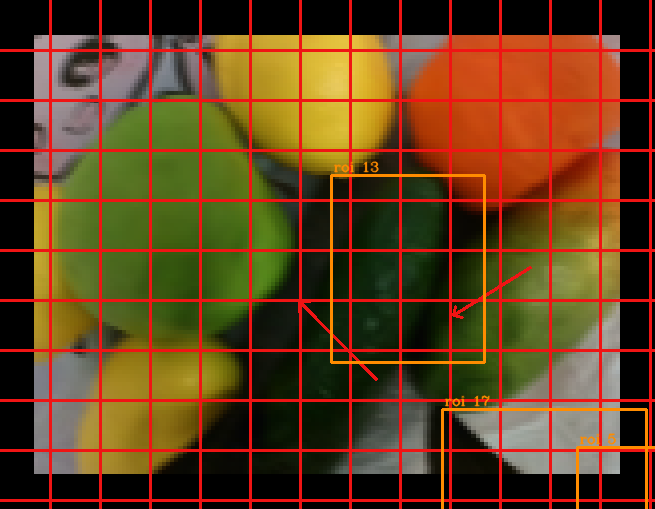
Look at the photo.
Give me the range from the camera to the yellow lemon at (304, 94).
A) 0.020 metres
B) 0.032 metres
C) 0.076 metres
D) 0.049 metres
C
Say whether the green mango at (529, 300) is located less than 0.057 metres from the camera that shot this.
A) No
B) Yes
A
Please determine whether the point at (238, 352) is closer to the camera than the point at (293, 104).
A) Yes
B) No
B
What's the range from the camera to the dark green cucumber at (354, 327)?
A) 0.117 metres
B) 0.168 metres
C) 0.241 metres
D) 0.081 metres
D
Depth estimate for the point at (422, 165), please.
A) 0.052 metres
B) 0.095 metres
B
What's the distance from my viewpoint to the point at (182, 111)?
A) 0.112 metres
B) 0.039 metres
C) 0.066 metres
C
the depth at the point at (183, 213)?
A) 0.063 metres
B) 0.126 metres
A
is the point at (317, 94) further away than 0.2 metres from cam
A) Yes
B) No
B
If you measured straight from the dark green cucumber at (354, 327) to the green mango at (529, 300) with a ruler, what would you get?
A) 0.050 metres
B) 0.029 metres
A
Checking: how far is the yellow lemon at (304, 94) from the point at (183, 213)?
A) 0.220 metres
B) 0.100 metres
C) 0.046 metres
C
